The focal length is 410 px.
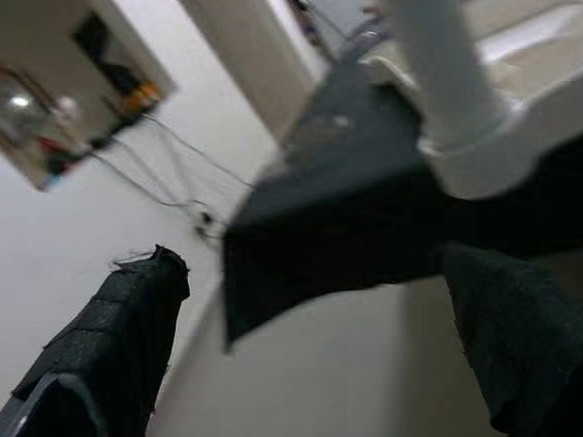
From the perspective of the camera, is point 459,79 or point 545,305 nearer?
point 545,305

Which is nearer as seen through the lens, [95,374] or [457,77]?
[95,374]

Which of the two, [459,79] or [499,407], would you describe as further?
[459,79]

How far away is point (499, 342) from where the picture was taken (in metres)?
0.076

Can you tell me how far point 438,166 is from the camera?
0.210m

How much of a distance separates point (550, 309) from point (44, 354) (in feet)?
0.275

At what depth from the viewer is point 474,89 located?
0.188 metres

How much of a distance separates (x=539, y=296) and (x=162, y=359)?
76 mm

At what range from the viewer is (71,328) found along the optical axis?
6.8 centimetres

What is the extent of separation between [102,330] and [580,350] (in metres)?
0.076

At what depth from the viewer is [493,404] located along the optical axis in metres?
0.076

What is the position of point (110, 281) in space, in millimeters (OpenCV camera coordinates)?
(-37, 13, 81)

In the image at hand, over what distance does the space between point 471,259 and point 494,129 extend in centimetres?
13.0

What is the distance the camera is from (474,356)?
0.083 metres

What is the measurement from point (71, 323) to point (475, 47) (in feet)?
0.638

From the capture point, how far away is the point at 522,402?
69mm

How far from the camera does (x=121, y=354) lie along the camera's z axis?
7.0 cm

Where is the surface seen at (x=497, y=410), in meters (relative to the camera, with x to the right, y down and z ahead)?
(0.038, 0.035, 0.074)

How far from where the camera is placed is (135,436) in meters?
0.073

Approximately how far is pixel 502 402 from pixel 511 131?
15.8 cm

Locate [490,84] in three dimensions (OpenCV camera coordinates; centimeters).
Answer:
(9.4, -6.3, 19.1)
